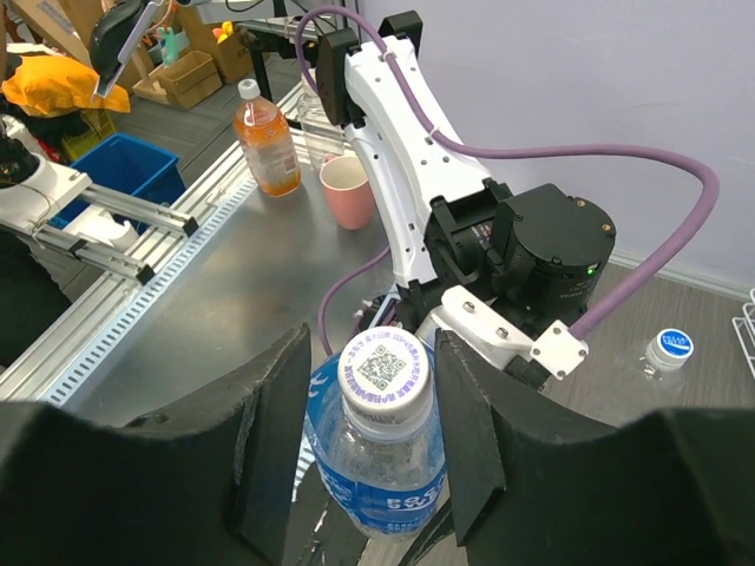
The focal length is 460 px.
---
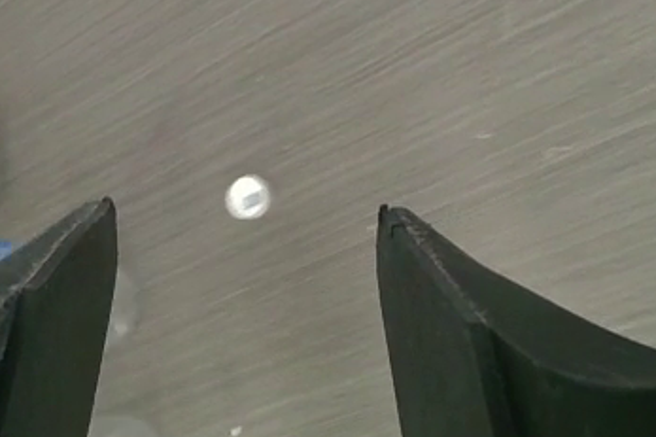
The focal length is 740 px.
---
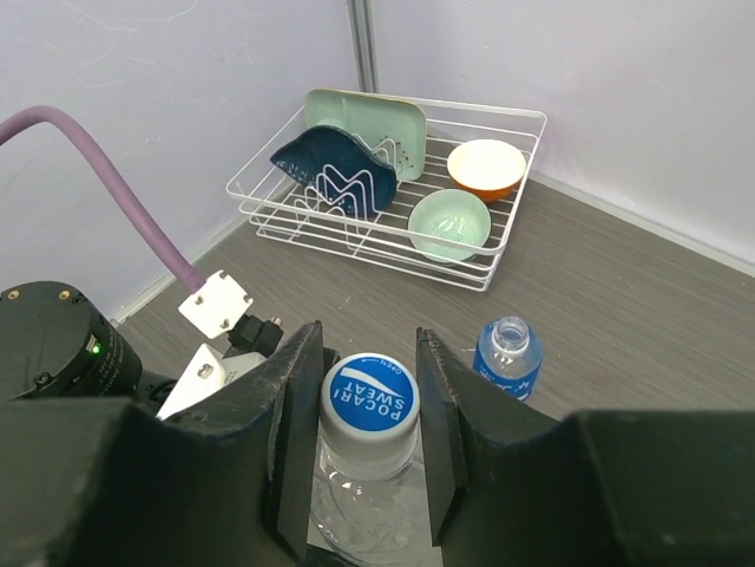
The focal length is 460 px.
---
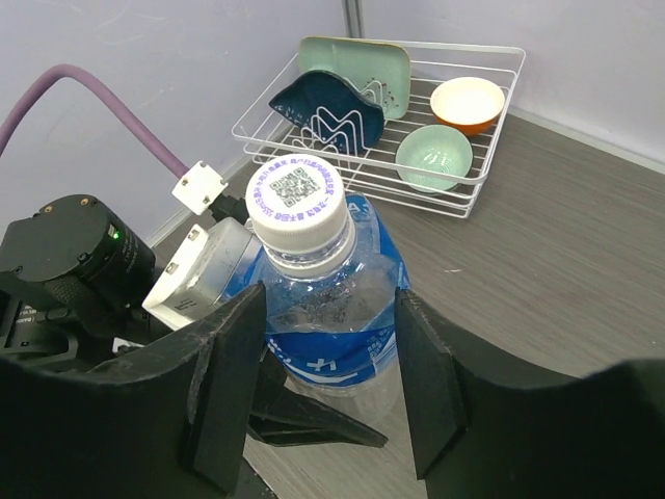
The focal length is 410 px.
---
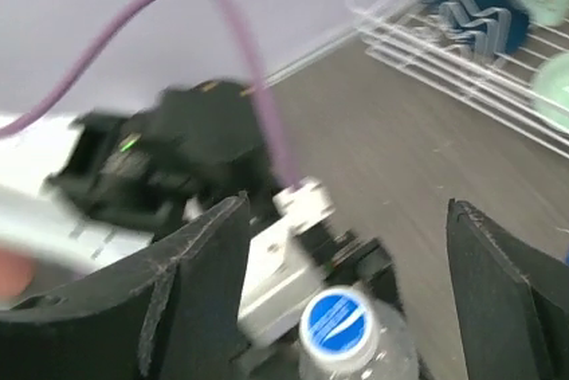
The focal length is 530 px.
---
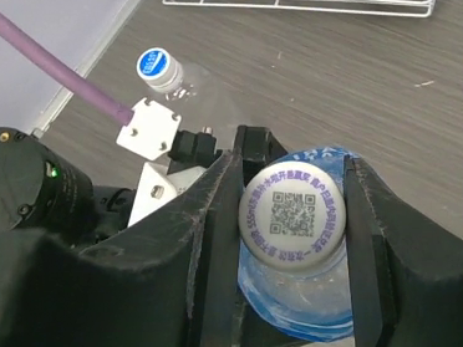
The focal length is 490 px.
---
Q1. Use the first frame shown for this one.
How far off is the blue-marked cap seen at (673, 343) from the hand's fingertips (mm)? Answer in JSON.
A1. {"result_mm": 363}

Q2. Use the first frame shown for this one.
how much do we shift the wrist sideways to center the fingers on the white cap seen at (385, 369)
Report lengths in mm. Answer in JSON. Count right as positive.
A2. {"right_mm": 5}

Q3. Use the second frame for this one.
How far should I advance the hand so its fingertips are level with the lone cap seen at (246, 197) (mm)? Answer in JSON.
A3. {"result_mm": 239}

